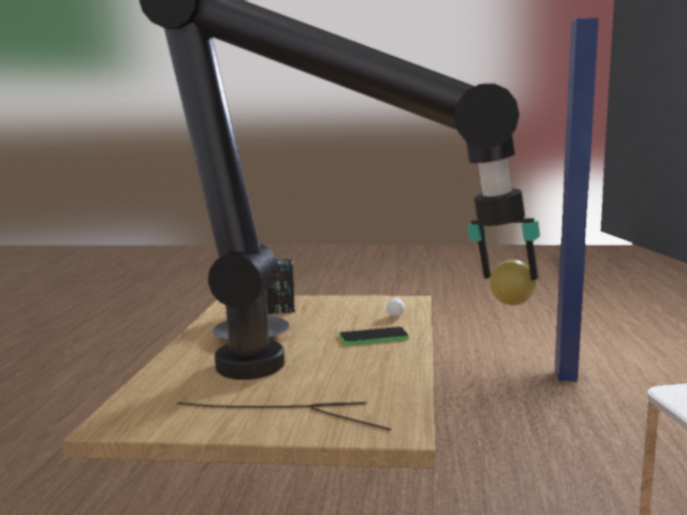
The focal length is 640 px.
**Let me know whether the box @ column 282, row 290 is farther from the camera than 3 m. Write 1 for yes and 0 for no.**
0

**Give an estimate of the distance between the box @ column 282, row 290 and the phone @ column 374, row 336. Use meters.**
0.29 m

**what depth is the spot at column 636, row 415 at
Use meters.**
2.48 m

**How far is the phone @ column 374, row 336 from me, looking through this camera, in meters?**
1.34 m

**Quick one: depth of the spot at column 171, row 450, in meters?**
0.95 m

